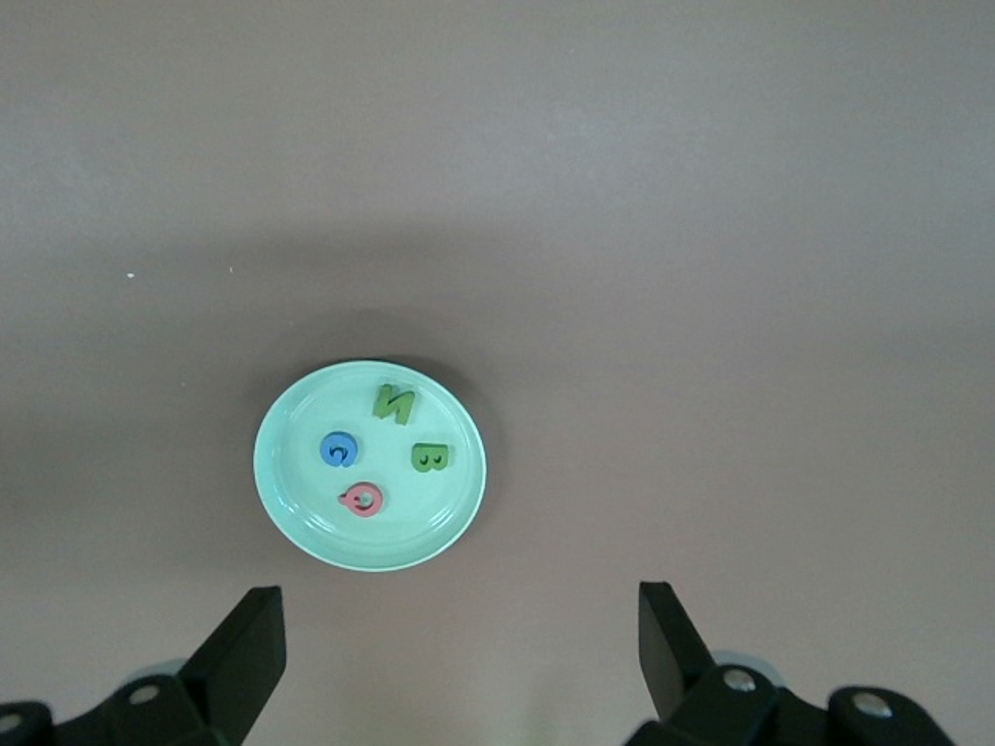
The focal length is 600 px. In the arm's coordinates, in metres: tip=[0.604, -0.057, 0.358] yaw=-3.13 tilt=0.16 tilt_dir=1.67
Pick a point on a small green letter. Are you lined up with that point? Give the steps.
Small green letter: at (429, 457)
Going straight down, the gripper lands at: (477, 330)
Error right in the image ≈ -0.045 m
Error up in the image ≈ -0.111 m
Image right, in the arm's axes = (cos(yaw), sin(yaw)) = (cos(-3.13), sin(-3.13)) = (-1.000, -0.012)
Image up, in the arm's axes = (-sin(yaw), cos(yaw)) = (0.012, -1.000)
Move = error right * image right + error up * image up = -0.045 * (-1.000, -0.012) + (-0.111) * (0.012, -1.000) = (0.044, 0.112) m
Goal = tip + move = (0.604, -0.057) + (0.044, 0.112) = (0.648, 0.055) m
Distance to move = sqrt(0.044^2 + 0.112^2) = 0.120 m
Lined up (within 0.02 m)? 0.120 >= 0.02, so no
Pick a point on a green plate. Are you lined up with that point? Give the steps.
Green plate: at (370, 462)
Going straight down, the gripper lands at: (477, 330)
Error right in the image ≈ -0.098 m
Error up in the image ≈ -0.117 m
Image right, in the arm's axes = (cos(yaw), sin(yaw)) = (cos(-3.13), sin(-3.13)) = (-1.000, -0.012)
Image up, in the arm's axes = (-sin(yaw), cos(yaw)) = (0.012, -1.000)
Move = error right * image right + error up * image up = -0.098 * (-1.000, -0.012) + (-0.117) * (0.012, -1.000) = (0.097, 0.118) m
Goal = tip + move = (0.604, -0.057) + (0.097, 0.118) = (0.701, 0.061) m
Distance to move = sqrt(0.097^2 + 0.118^2) = 0.153 m
Lined up (within 0.02 m)? 0.153 >= 0.02, so no
